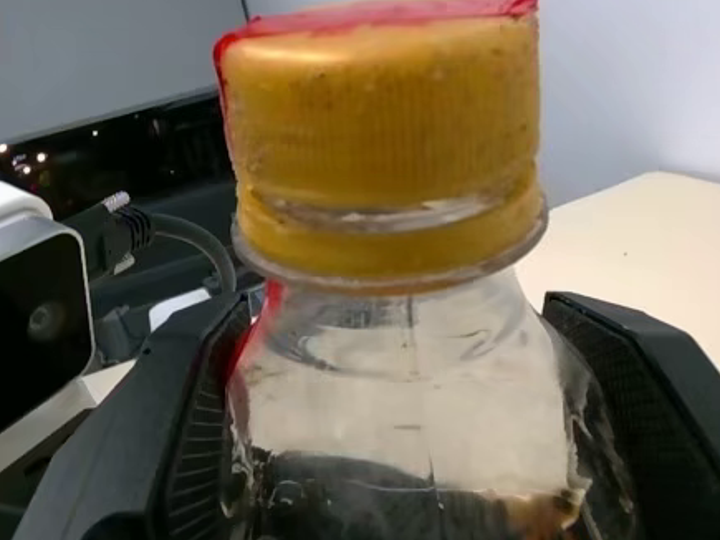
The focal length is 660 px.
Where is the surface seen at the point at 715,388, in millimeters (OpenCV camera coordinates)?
(38, 13, 71)

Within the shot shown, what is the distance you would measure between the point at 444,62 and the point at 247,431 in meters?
0.047

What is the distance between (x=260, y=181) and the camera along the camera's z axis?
66 millimetres

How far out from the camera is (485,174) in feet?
0.208

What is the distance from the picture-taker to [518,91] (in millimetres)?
63

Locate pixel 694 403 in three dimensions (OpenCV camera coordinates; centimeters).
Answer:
(3.5, 1.4, 6.9)

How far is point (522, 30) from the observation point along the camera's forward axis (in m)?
0.062

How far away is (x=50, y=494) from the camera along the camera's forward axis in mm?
62

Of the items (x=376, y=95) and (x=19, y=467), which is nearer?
(x=376, y=95)

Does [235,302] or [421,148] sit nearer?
[421,148]

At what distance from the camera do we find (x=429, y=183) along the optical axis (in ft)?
0.202

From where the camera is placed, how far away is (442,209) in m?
0.063

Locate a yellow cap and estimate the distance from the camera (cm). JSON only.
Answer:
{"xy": [383, 149], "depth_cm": 6.0}

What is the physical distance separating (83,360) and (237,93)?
100 mm

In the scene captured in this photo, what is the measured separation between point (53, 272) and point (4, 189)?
27 mm

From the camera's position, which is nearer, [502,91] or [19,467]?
[502,91]

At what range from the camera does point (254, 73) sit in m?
0.061
